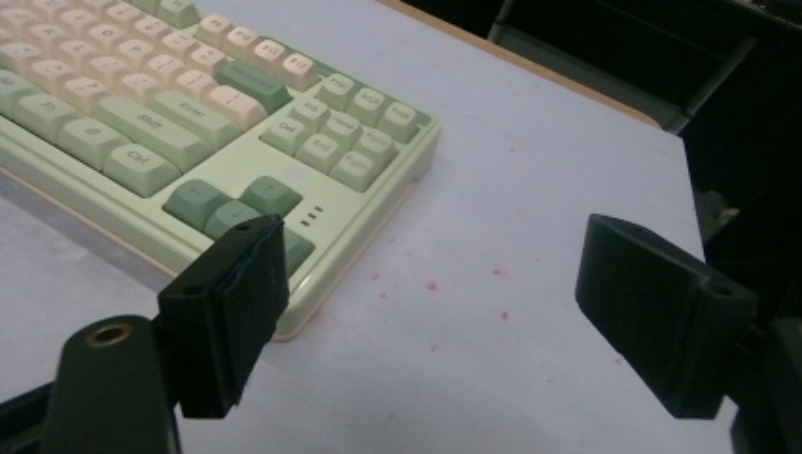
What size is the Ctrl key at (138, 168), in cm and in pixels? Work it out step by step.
True span ≈ 2.2 cm
Opposite edges: (112, 152), (163, 184)
Span in pixels = √((163 − 112)² + (184 − 152)²) = 60 px
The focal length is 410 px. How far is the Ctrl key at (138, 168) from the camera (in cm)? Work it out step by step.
Distance = focal length × true span ÷ span in pixels = 410 × 2.2 ÷ 60 = 15.0 cm
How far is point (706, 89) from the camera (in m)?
1.352
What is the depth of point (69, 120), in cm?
16.8
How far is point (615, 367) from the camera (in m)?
0.193
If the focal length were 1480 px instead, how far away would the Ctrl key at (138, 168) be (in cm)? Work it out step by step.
Distance = focal length × true span ÷ span in pixels = 1480 × 2.2 ÷ 60 = 54.3 cm
